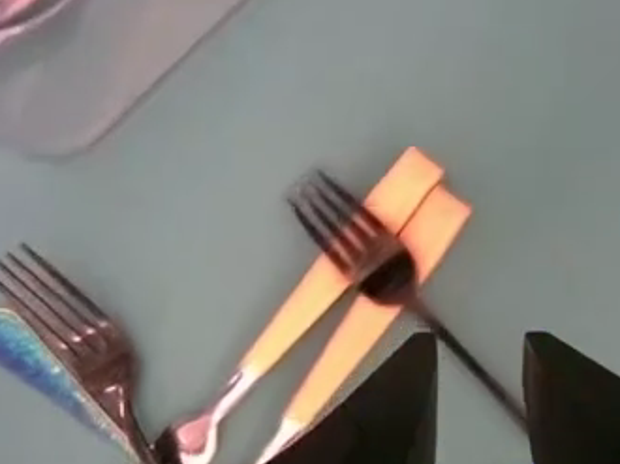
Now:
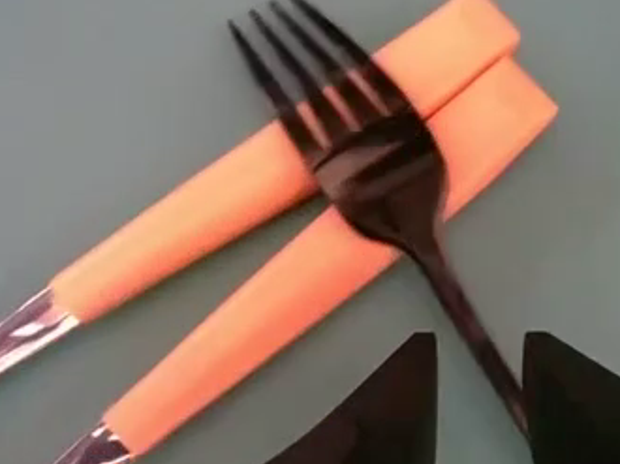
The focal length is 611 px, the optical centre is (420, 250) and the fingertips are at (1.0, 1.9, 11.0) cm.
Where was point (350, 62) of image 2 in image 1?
[352, 210]
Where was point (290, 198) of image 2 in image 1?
[340, 293]
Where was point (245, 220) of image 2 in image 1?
[322, 308]
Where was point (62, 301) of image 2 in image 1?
[252, 364]
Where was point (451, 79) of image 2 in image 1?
[409, 206]
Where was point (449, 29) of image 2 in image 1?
[403, 175]
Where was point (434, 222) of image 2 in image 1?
[416, 288]
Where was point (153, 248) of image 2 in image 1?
[285, 333]
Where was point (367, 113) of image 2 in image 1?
[367, 239]
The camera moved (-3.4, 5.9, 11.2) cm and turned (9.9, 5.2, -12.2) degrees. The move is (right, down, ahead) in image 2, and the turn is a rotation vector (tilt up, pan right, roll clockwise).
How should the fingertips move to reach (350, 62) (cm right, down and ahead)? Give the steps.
Same point in image 1: (352, 210)
Lens distortion: small
Without the rotation = (352, 210) rotated by (-9.9, -5.2, 12.2) degrees = (294, 296)
Disparity in y = 296 − 62 = 234 px
Pixels from centre = 296 − 250 = 46 px
Depth = (focal length × move down − pixels from centre × move ahead) / disparity = (611 × 5.9 − 46 × 11.2) / 234 = (3604.9 − 515.2) / 234 = 3089.7 / 234 = 13.2 cm
Right of the camera = (x − centre x) × depth / focal length = (350 − 420) × 13.2 / 611 = -1.5 cm
Down from the camera = (y − centre y) × depth / focal length = (62 − 250) × 13.2 / 611 = -4.1 cm
Offset = (right, down, depth) − fingertips = (-1.5, -4.1, 13.2) − (1.0, 1.9, 11.0) = (-2.5, -6.0, 2.2) cm
Would the fingertips close on that exact spot? no
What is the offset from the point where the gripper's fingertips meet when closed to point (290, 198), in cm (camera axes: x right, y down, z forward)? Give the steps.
Same point in image 1: (340, 293)
Lens distortion: small
Without the rotation = (340, 293) rotated by (-9.9, -5.2, 12.2) degrees = (261, 377)
Disparity in y = 377 − 198 = 179 px
Pixels from centre = 377 − 250 = 127 px
Depth = (focal length × move down − pixels from centre × move ahead) / disparity = (611 × 5.9 − 127 × 11.2) / 179 = (3604.9 − 1422.4) / 179 = 2182.5 / 179 = 12.2 cm
Right of the camera = (x − centre x) × depth / focal length = (290 − 420) × 12.2 / 611 = -2.6 cm
Down from the camera = (y − centre y) × depth / focal length = (198 − 250) × 12.2 / 611 = -1.0 cm
Offset = (right, down, depth) − fingertips = (-2.6, -1.0, 12.2) − (1.0, 1.9, 11.0) = (-3.6, -2.9, 1.2) cm
Would the fingertips close on that exact spot? no
